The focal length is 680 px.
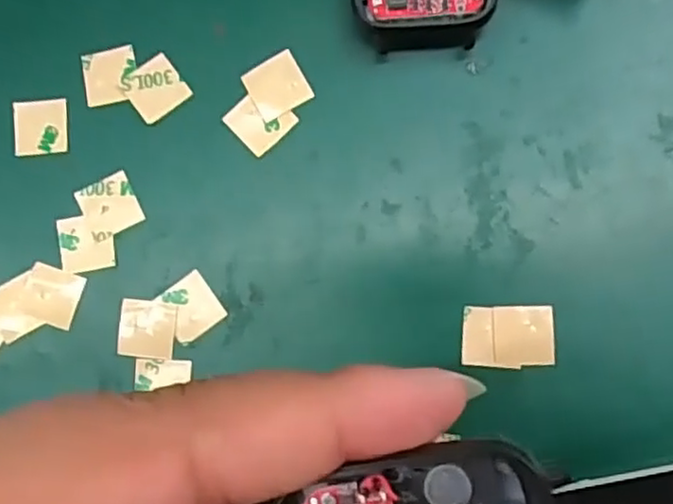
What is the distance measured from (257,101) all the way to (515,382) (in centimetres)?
10.2

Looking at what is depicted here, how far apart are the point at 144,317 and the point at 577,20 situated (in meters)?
0.141

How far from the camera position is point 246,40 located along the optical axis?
0.615ft

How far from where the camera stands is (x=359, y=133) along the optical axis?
184 mm

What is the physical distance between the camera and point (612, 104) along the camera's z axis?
0.591 ft

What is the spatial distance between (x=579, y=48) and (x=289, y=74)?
78 millimetres

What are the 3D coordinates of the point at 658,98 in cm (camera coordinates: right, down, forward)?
(8.5, -4.0, 17.9)

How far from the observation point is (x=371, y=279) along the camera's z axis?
0.593 ft

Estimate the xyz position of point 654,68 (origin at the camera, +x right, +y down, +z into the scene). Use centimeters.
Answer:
(8.4, -4.9, 18.0)

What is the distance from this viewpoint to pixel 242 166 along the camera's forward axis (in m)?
0.185

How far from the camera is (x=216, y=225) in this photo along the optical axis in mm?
185

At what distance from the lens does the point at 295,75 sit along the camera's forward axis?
0.185 metres

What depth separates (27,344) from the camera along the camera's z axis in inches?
7.31

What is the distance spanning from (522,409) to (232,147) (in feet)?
0.338

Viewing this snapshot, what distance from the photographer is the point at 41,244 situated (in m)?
0.187

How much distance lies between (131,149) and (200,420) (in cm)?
11.5

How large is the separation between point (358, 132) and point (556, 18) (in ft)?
0.201

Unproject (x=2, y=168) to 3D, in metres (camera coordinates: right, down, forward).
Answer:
(-0.093, -0.023, 0.189)
